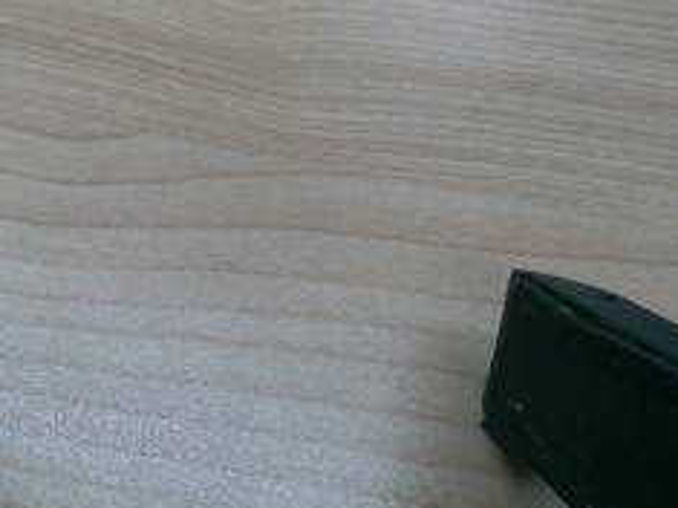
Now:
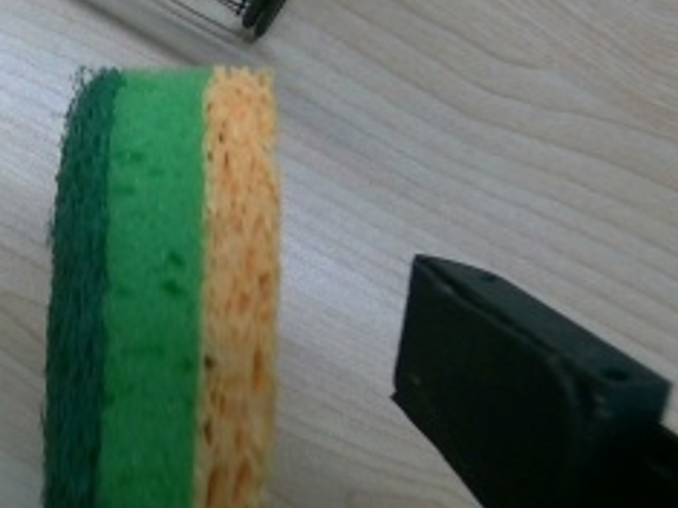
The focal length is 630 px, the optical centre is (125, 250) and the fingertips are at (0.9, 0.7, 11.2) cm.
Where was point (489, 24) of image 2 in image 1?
[46, 102]
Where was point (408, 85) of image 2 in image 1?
out of view
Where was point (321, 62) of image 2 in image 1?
out of view
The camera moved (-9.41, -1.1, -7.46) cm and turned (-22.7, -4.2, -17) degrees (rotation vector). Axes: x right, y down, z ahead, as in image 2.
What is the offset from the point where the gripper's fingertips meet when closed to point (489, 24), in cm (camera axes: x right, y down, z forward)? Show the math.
Match in image 1: (46, 102)
Lens distortion: small
Without the rotation = (46, 102) rotated by (22.7, 4.2, 17) degrees = (179, -215)
Shift in x = 179 - 489 = -310 px
Pixels from centre = 179 - 125 = 54 px
Depth = (focal length × move right - pixels from centre × move ahead) / shift = (630 × (-9.41) - 54 × (-7.46)) / (-310) = (-5928.3 - (-402.84)) / (-310) = -5525.46 / (-310) = 17.8 cm
Right of the camera ≈ 10.4 cm
Down from the camera ≈ -6.5 cm
From the fingertips = (right, down, depth) - fingertips = (10.4, -6.5, 17.8) - (0.9, 0.7, 11.2) = (9.5, -7.2, 6.6) cm
Between the fingers? no
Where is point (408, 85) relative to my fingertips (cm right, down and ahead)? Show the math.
Match in image 1: out of view, so can't triangulate
Depth by eye ≈ 17.5 cm
Right of the camera = (x - centre x) × depth / focal length = (408 - 125) × 17.5 / 630 = 7.9 cm
Down from the camera = (y - centre y) × depth / focal length = (85 - 250) × 17.5 / 630 = -4.6 cm
From the fingertips = (right, down, depth) - fingertips = (7.9, -4.6, 17.5) - (0.9, 0.7, 11.2) = (7.0, -5.3, 6.3) cm
Between the fingers? no
